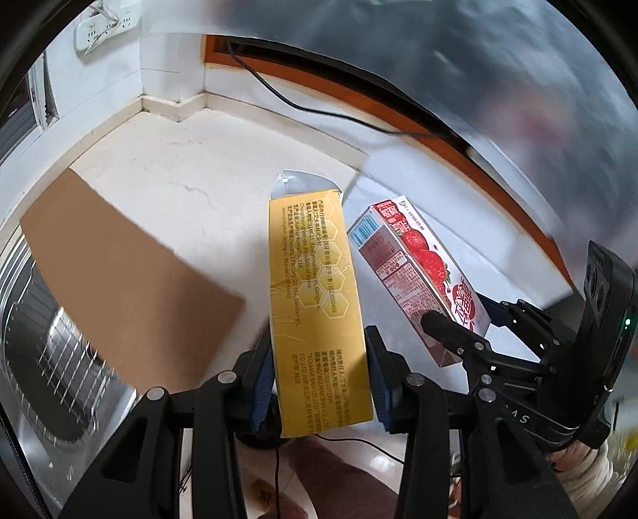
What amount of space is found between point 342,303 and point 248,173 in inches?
13.23

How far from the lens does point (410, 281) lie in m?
0.157

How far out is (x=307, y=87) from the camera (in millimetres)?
334

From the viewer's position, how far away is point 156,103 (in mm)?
369

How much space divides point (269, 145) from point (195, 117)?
0.671 ft

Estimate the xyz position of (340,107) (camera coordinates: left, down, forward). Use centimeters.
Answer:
(-3.8, -27.2, 34.5)

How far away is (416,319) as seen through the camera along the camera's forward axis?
0.164 m

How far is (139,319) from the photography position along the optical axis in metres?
0.217

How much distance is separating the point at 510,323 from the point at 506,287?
0.371m

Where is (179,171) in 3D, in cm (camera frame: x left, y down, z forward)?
(22.5, -16.0, 33.1)

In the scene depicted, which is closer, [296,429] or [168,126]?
[296,429]

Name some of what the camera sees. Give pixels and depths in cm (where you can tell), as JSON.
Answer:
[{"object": "sink", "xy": [44, 359]}, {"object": "cardboard sheet", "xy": [120, 272], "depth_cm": 23.3}, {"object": "yellow toothpaste box", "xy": [315, 304], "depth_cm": 9.7}]

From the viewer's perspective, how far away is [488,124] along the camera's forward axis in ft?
0.746

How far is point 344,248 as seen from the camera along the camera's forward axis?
106 mm

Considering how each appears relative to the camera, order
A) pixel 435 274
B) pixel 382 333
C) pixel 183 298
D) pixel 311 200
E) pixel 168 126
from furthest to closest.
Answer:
pixel 168 126, pixel 382 333, pixel 183 298, pixel 435 274, pixel 311 200

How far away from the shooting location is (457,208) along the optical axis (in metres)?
0.396

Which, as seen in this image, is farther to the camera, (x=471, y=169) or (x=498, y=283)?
(x=498, y=283)

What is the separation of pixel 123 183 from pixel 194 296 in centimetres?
25.7
